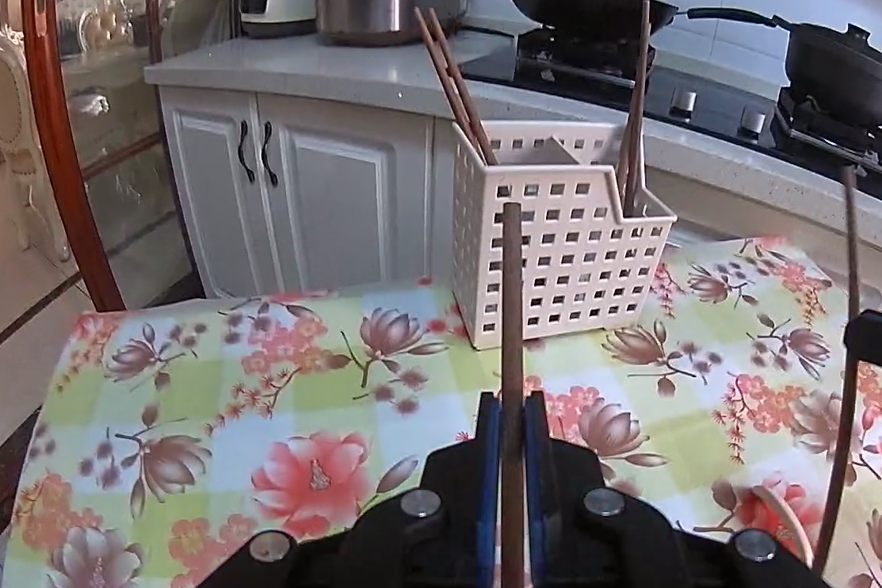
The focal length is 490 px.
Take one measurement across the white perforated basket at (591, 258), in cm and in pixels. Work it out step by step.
Physical span ≈ 15.9 cm
Edges: (564, 122), (564, 333)
Span in the image = 333 - 122 = 211 px
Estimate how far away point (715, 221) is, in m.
0.576
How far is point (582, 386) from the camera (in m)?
0.340
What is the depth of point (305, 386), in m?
0.310
